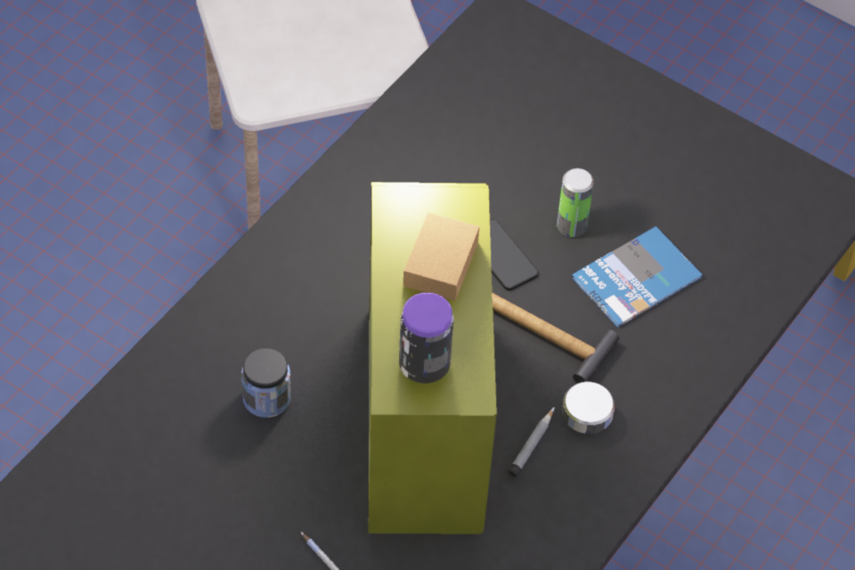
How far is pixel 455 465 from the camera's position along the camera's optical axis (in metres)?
3.332

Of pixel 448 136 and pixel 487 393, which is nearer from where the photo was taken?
pixel 487 393

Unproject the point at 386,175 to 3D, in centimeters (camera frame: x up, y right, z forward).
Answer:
(19.5, -7.4, 392.8)

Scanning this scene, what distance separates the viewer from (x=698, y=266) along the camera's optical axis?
3832mm

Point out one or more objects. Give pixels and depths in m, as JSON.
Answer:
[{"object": "jar", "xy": [265, 382], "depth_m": 3.540}, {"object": "phone", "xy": [508, 259], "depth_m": 3.816}]

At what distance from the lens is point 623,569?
4410 millimetres

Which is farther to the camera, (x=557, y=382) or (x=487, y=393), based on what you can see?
(x=557, y=382)

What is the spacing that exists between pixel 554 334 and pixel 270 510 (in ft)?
1.890

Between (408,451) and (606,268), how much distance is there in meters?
0.676

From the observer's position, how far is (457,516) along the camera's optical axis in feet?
11.336

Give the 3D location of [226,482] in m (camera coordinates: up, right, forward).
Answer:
(-0.318, -0.324, 3.542)

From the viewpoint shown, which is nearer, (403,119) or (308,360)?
(308,360)

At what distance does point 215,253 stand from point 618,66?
115.9 centimetres

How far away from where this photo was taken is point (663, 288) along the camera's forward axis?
379.0 centimetres

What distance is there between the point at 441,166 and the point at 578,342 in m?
0.457

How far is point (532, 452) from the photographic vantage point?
359.5cm

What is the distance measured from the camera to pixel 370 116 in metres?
4.009

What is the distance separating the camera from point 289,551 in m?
3.471
